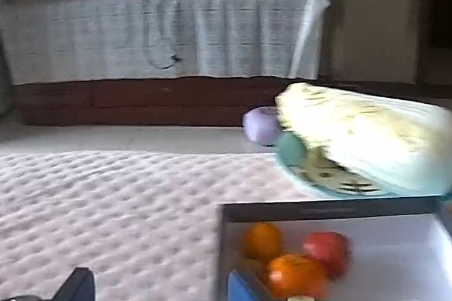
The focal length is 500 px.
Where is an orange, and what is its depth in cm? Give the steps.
Location: (262, 240)
Edges: (241, 243), (282, 243)
Apparent size = 282 - 241 = 41 px
Physical size ≈ 2.9 cm
Depth = focal length * physical size / apparent size = 500 * 2.9 / 41 = 35.4 cm
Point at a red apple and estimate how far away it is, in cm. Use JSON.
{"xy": [325, 246], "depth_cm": 32.2}
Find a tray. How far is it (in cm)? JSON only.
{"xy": [414, 252], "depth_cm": 34.7}
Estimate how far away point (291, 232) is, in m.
0.359
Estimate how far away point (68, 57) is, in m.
1.871
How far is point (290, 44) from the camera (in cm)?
167.6
